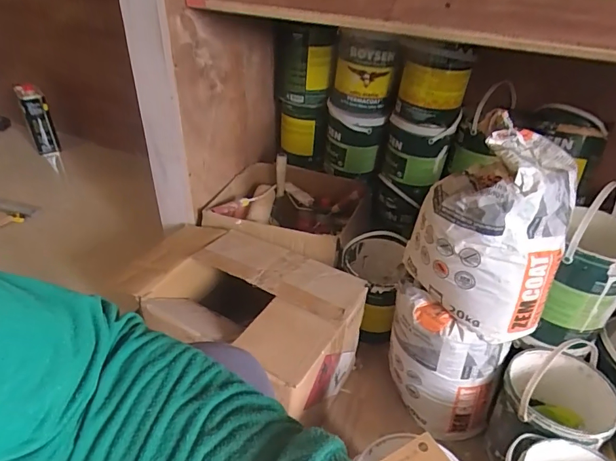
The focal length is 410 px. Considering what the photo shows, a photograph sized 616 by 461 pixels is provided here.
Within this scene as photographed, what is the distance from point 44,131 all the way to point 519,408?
6.583ft

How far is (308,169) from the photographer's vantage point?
1262mm

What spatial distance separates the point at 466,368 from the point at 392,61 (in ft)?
2.19

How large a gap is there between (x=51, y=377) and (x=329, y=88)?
38.40 inches

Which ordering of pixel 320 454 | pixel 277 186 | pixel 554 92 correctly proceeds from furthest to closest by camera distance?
1. pixel 277 186
2. pixel 554 92
3. pixel 320 454

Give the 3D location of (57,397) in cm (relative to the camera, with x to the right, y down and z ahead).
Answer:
(-14.8, 9.9, 24.6)

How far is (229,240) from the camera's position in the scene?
36.31 inches

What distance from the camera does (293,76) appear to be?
3.673 feet

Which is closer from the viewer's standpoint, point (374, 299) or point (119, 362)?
point (119, 362)

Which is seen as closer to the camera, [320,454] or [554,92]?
[320,454]

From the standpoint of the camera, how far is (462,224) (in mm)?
609

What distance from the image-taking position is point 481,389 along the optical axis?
2.514 ft

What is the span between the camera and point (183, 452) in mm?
247

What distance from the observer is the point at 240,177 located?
1129 mm

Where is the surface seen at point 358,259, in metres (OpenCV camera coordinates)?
(0.127, 0.074, 1.051)

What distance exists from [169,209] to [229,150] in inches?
8.61

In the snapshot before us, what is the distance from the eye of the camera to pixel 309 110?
1140mm

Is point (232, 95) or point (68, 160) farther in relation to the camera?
point (68, 160)

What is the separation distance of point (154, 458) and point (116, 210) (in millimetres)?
1690

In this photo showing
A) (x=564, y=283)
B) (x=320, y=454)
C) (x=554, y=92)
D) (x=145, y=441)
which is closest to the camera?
(x=320, y=454)

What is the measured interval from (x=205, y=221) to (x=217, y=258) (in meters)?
0.19

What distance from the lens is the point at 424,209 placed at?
0.73 metres

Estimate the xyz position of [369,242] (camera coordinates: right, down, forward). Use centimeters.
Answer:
(15.2, 3.0, 102.8)
